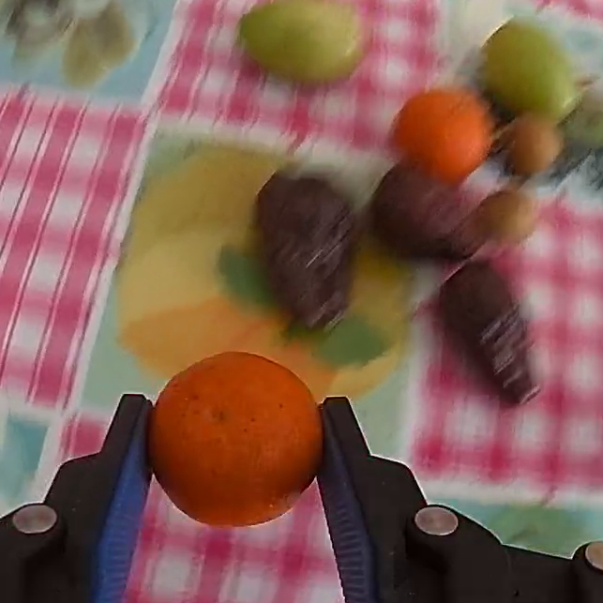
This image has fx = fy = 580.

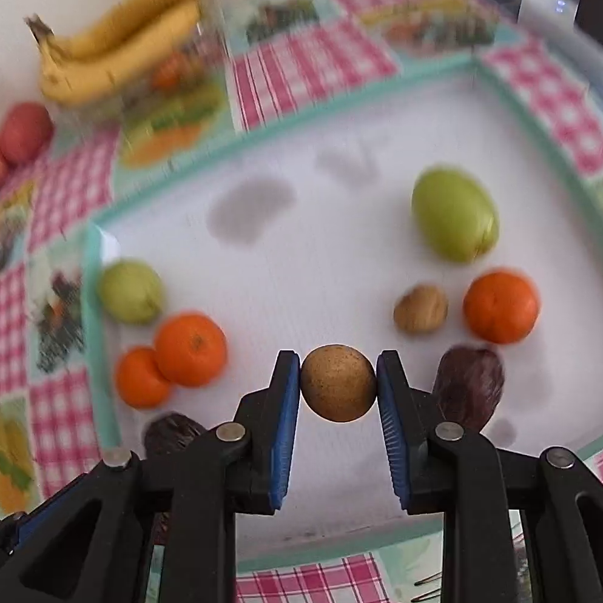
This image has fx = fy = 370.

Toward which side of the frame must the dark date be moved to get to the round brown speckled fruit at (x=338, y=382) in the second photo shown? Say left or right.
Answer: left
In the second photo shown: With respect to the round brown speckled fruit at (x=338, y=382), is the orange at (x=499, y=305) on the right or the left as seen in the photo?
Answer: right
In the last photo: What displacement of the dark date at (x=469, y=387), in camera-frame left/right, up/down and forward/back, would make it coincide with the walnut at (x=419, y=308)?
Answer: left: 1.6 cm, up: 3.0 cm, forward: 2.6 cm
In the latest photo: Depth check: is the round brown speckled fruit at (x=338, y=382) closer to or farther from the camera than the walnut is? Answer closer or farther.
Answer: closer
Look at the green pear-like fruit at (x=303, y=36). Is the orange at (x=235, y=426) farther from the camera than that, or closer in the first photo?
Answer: closer
